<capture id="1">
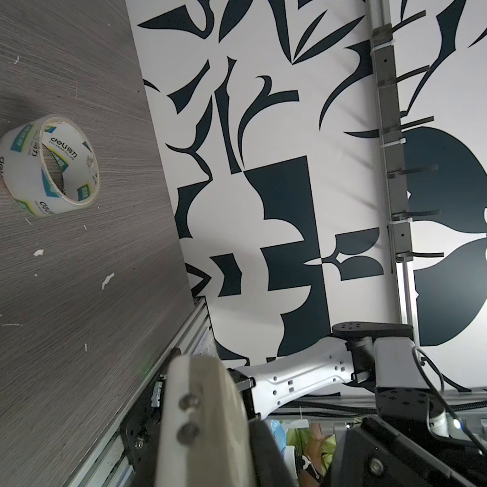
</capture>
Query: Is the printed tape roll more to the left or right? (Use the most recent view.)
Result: Left
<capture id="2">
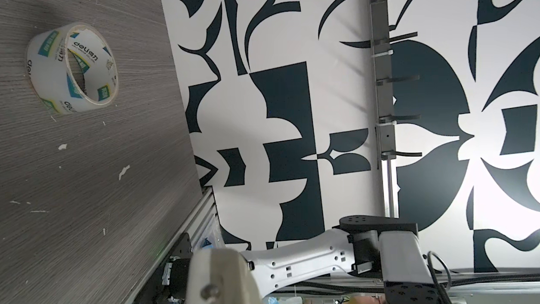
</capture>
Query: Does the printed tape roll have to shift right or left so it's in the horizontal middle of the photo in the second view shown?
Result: Right
